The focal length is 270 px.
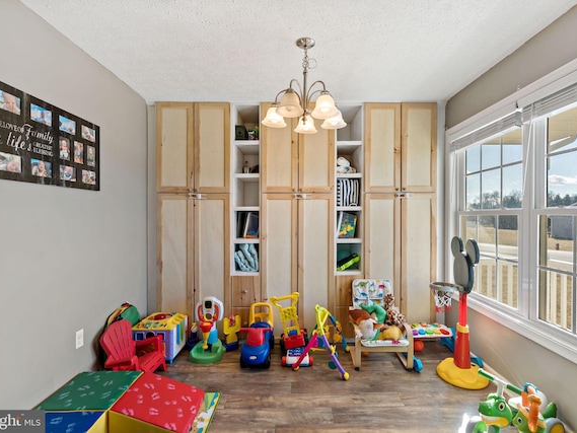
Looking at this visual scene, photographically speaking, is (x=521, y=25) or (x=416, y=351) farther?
(x=416, y=351)

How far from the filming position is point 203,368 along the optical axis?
2336mm

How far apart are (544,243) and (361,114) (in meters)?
1.86

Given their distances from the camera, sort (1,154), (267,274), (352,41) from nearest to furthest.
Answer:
1. (1,154)
2. (352,41)
3. (267,274)

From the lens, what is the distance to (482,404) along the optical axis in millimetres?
1486

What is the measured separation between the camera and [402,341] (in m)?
2.26

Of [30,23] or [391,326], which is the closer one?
[30,23]

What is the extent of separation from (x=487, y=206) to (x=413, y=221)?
0.65 m

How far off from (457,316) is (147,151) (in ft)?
11.4

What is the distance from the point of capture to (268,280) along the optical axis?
2.77 m

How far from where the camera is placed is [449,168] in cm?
266

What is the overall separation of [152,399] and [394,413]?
154cm

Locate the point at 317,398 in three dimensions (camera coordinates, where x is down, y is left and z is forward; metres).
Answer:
(1.27, -0.21, 1.91)

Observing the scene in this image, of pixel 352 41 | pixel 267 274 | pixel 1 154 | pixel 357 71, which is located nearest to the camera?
pixel 1 154

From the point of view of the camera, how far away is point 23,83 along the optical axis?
5.23 ft

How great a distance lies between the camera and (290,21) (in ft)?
5.35

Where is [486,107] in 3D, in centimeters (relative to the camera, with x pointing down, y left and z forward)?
(-88, -161, 216)

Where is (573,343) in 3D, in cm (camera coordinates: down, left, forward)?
(72, -163, 150)

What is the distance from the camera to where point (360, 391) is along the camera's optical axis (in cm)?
197

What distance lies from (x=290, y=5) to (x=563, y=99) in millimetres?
1666

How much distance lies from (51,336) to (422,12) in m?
2.93

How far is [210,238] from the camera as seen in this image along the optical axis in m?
2.80

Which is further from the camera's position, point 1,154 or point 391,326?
point 391,326
